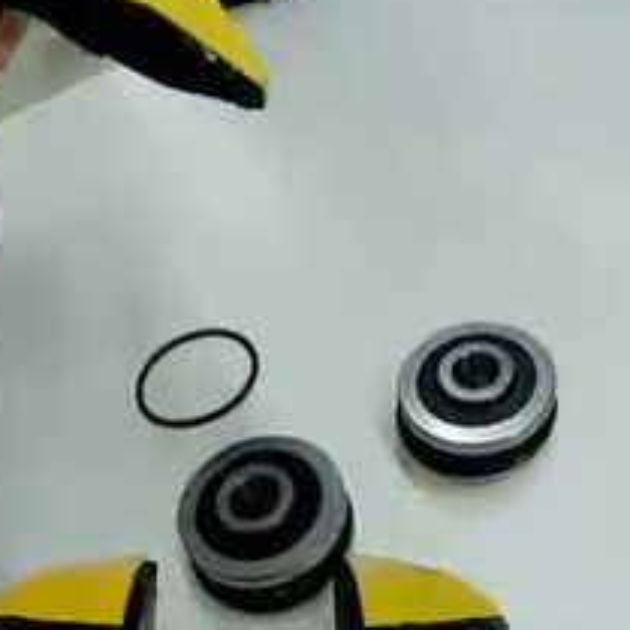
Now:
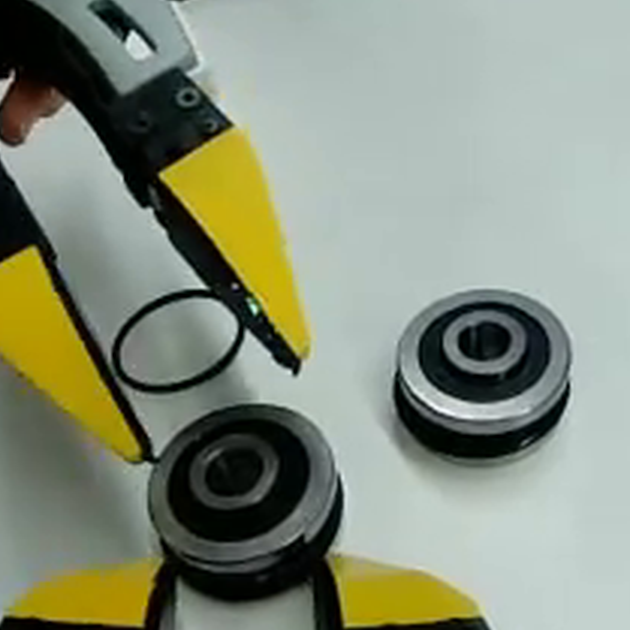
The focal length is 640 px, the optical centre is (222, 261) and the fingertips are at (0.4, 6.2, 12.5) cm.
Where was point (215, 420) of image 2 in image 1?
[237, 451]
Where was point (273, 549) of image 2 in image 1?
[291, 566]
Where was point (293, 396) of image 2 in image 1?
[305, 426]
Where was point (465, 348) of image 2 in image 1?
[459, 378]
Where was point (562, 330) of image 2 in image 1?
[547, 357]
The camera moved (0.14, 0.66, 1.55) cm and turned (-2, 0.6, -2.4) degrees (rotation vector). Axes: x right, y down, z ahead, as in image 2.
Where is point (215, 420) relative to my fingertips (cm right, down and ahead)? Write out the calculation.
Same point in image 1: (237, 451)
Lens distortion: small
With the camera's turn undone = (237, 451) rotated by (2, -0.6, 2.4) degrees = (223, 427)
Shift in x = 223 - 215 = 8 px, too small to triangulate
Depth by eye ~ 14.5 cm
Right of the camera = (x - centre x) * depth / focal length = (215 - 222) * 14.5 / 640 = -0.2 cm
Down from the camera = (y - centre y) * depth / focal length = (420 - 261) * 14.5 / 640 = 3.6 cm
From the fingertips = (right, down, depth) - fingertips = (-0.2, 3.6, 14.5) - (0.4, 6.2, 12.5) = (-0.6, -2.6, 2.0) cm
Between the fingers? no
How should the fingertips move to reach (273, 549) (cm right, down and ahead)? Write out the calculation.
Same point in image 1: (291, 566)
Lens distortion: too large to triangulate
Depth by eye ~ 11.6 cm
Right of the camera ~ 1.0 cm
Down from the camera ~ 5.6 cm
From the fingertips = (right, down, depth) - fingertips = (1.0, 5.6, 11.6) - (0.4, 6.2, 12.5) = (0.6, -0.6, -0.9) cm
Between the fingers? yes
